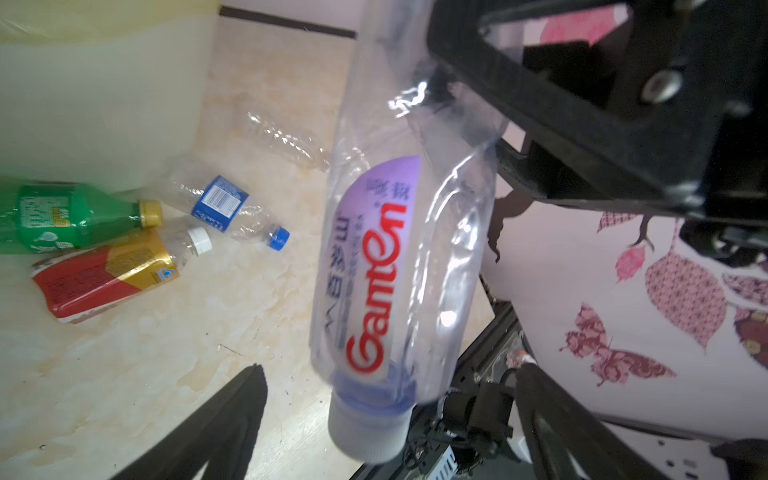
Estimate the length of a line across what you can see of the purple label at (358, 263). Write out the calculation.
Real size: about 2.6 cm
Edges: (323, 259), (402, 270)
Size in pixels = sqrt((402 - 323)^2 + (270 - 259)^2) = 80 px
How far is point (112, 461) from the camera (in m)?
0.260
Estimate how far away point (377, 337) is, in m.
0.078
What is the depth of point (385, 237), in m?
0.078
